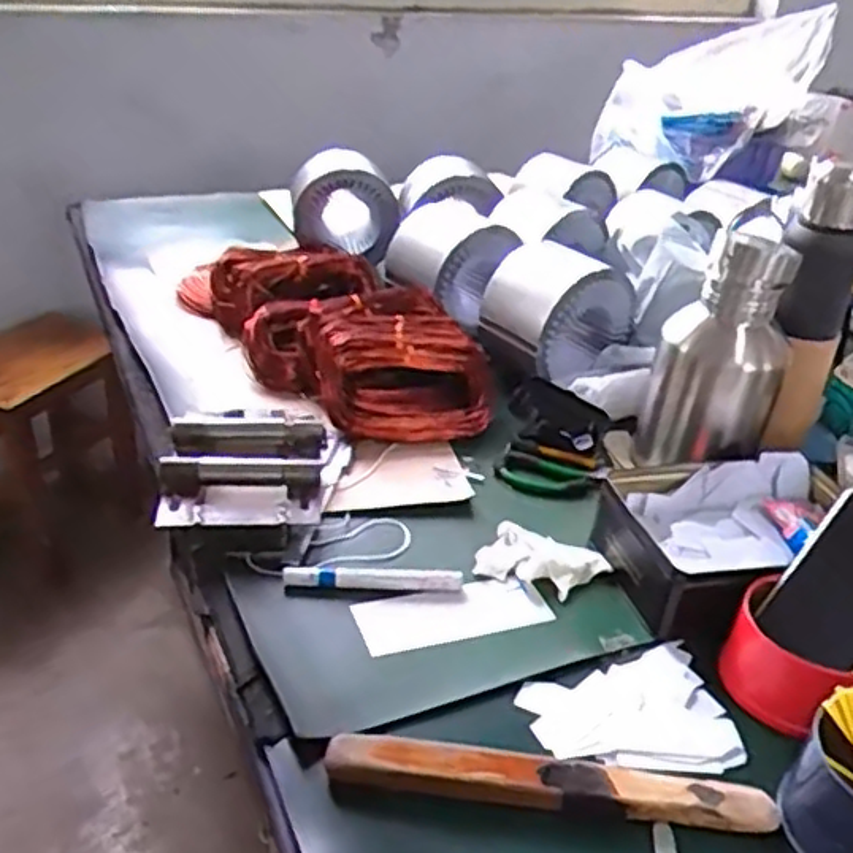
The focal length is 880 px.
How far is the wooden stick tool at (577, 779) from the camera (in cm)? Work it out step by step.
Edge pixels: (326, 754), (779, 813)
Actual size parallel to the image plane ≈ 28.3 cm
Size in the image = sqrt((779 - 326)^2 + (813 - 754)^2) = 457 px
Depth = focal length * actual size / size in the image = 880 * 28.3 / 457 = 54.5 cm
